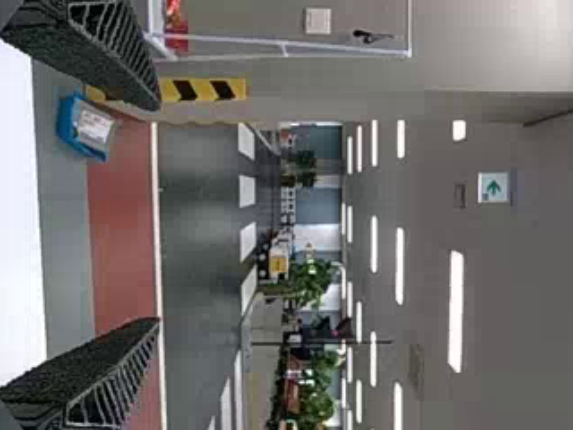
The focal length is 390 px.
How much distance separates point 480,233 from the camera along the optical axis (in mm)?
3409

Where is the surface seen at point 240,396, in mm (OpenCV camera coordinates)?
(-722, 2940, 6334)

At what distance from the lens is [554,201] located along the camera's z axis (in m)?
2.359

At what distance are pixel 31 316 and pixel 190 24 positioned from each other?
1862mm

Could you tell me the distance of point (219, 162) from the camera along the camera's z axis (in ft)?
17.100

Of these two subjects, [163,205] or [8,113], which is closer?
[8,113]

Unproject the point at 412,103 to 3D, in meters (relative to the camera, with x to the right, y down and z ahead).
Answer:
(0.721, -0.638, 2.149)

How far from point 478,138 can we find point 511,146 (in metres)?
0.593

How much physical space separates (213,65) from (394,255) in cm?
559.9

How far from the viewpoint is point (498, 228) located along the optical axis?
3084 millimetres

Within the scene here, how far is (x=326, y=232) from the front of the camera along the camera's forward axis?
1473.9cm

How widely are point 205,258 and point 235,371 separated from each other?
8.522 ft

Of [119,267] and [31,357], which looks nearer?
[31,357]

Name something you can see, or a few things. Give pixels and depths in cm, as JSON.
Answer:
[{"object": "red floor strip", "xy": [124, 249], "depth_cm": 246.1}]

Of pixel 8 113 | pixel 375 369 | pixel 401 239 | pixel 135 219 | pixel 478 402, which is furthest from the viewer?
pixel 375 369

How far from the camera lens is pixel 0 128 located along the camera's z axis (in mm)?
387

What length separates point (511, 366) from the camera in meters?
2.895

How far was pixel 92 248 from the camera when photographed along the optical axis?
209.3 centimetres
